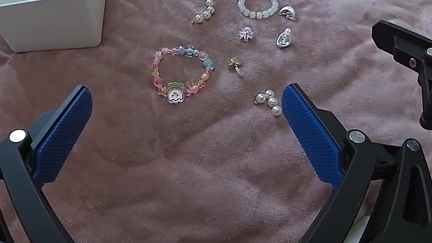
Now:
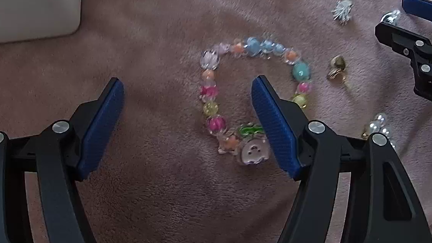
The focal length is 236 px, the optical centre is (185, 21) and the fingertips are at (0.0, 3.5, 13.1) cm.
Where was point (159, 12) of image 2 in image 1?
[139, 36]
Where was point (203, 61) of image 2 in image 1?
[155, 55]
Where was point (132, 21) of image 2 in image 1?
[126, 40]
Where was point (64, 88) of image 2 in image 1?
[91, 66]
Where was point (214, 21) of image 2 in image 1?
[163, 39]
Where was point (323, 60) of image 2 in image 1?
[226, 59]
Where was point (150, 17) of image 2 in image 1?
[135, 38]
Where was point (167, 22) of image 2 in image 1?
[142, 40]
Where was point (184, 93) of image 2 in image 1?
[145, 68]
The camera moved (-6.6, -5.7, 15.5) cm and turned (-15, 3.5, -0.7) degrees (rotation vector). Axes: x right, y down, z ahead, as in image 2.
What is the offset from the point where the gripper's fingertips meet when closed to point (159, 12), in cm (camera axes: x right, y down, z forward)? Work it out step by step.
Match in image 1: (139, 36)
Lens distortion: small
Without the rotation = (139, 36) rotated by (15, -3.5, 0.7) degrees = (123, -27)
Parallax in y = -27 - 12 = -39 px
Pixels from centre = -27 - 21 = -48 px
Depth = (focal length * move down - pixels from centre * move ahead) / parallax = (236 * (-5.7) - (-48) * 15.5) / (-39) = (-1345.2 - (-744)) / (-39) = -601.2 / (-39) = 15.4 cm
Right of the camera = (x - centre x) * depth / focal length = (159 - 185) * 15.4 / 236 = -1.7 cm
Down from the camera = (y - centre y) * depth / focal length = (12 - 21) * 15.4 / 236 = -0.6 cm
Offset = (right, down, depth) - fingertips = (-1.7, -0.6, 15.4) - (0.0, 3.5, 13.1) = (-1.7, -4.1, 2.3) cm
If I closed now, would that point be between the fingertips? no
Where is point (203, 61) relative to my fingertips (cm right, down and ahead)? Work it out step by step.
Match in image 1: (155, 55)
Lens distortion: small
Without the rotation = (155, 55) rotated by (15, -3.5, 0.7) degrees = (140, -8)
Parallax in y = -8 - 61 = -69 px
Pixels from centre = -8 - 21 = -29 px
Depth = (focal length * move down - pixels from centre * move ahead) / parallax = (236 * (-5.7) - (-29) * 15.5) / (-69) = (-1345.2 - (-449.5)) / (-69) = -895.7 / (-69) = 13.0 cm
Right of the camera = (x - centre x) * depth / focal length = (203 - 185) * 13.0 / 236 = 1.0 cm
Down from the camera = (y - centre y) * depth / focal length = (61 - 21) * 13.0 / 236 = 2.2 cm
Offset = (right, down, depth) - fingertips = (1.0, 2.2, 13.0) - (0.0, 3.5, 13.1) = (1.0, -1.3, -0.1) cm
If I closed now, would that point be between the fingertips? maybe
